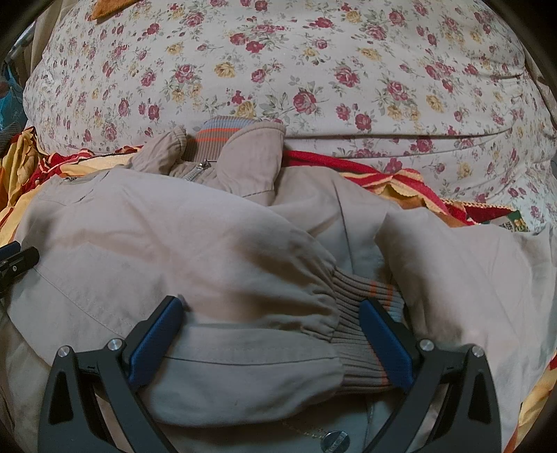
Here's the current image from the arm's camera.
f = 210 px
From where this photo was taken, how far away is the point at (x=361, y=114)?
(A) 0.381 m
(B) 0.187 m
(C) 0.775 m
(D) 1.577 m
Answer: B
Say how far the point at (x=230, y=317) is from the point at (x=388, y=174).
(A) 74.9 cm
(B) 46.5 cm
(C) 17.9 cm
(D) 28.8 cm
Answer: C
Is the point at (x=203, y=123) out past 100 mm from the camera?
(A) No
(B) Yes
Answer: B
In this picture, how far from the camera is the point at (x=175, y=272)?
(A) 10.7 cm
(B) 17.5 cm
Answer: A
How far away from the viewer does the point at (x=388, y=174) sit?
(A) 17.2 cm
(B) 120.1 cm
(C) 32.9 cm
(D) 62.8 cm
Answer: A
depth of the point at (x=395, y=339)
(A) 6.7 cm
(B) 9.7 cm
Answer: A
